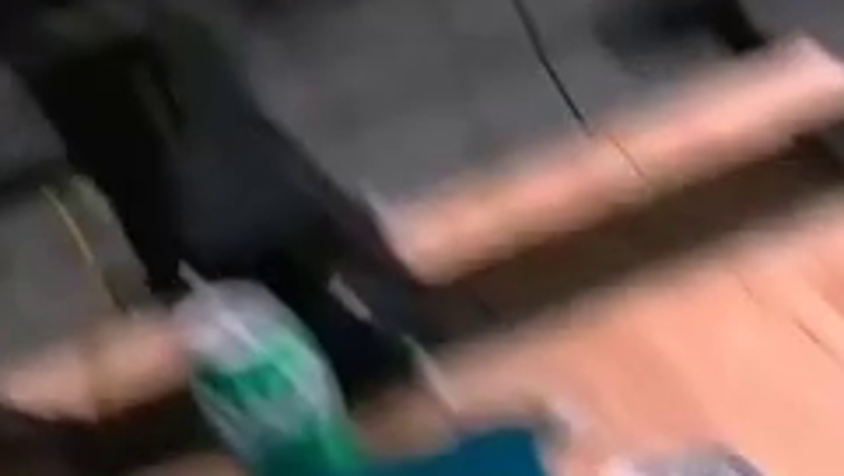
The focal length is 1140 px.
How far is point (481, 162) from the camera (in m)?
2.635
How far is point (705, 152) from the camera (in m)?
0.753
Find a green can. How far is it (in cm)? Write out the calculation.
Position in the image: (264, 386)
Endpoints: (204, 417), (323, 358)
Apparent size = √((323 − 204)² + (417 − 358)²) = 133 px
Physical size ≈ 6.7 cm
Depth = focal length × physical size ÷ apparent size = 1140 × 6.7 ÷ 133 = 57.4 cm
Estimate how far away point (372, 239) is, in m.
0.714
